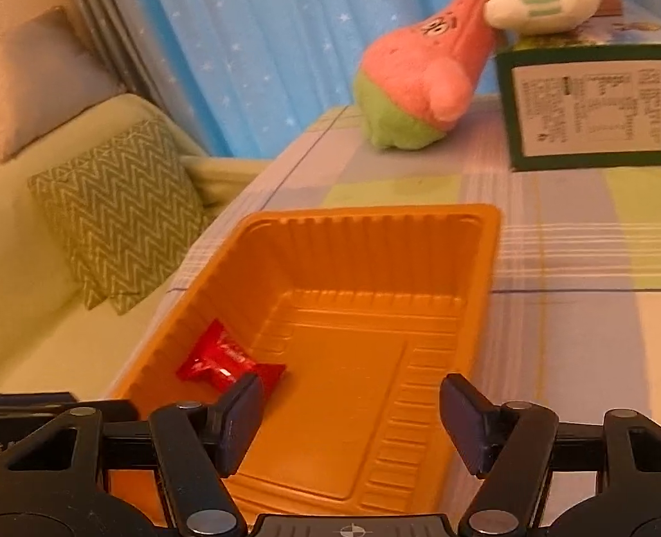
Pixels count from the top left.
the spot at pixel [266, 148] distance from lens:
53in
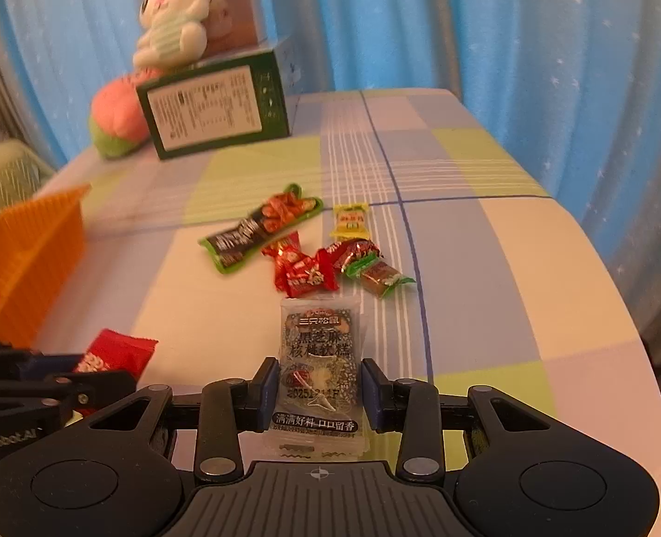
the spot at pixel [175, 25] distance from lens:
14in
